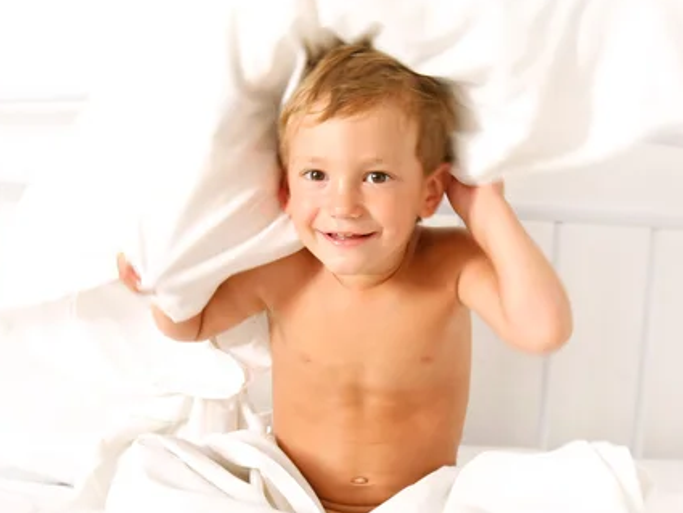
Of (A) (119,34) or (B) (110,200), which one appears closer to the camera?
(B) (110,200)

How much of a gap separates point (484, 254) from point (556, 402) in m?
0.58

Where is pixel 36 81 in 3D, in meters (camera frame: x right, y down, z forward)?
(-0.45, -0.26, 1.53)

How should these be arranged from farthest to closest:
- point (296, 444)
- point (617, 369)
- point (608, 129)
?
point (617, 369), point (296, 444), point (608, 129)

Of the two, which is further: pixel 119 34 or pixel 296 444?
pixel 119 34

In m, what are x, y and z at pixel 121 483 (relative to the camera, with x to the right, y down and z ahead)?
(-0.19, 0.19, 0.88)

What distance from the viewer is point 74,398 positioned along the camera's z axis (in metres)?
1.23

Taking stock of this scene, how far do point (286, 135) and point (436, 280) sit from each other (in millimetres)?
195

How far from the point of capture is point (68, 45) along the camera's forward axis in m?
1.51

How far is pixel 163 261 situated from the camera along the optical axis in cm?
90

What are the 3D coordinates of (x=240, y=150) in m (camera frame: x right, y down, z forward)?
(-0.08, -0.09, 0.87)

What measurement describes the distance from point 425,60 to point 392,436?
35 cm

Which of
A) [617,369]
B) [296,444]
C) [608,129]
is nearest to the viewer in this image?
[608,129]

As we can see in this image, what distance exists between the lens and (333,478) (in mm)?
975

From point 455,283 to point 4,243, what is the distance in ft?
2.83

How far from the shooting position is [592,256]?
1.42 metres

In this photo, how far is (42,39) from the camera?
1.52 m

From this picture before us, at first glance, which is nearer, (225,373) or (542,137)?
(542,137)

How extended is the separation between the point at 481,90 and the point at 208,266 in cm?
28

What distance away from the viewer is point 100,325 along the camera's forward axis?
3.49 ft

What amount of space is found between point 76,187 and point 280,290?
0.70ft

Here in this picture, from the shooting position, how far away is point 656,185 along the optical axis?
1.40m

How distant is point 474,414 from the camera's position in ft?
4.80
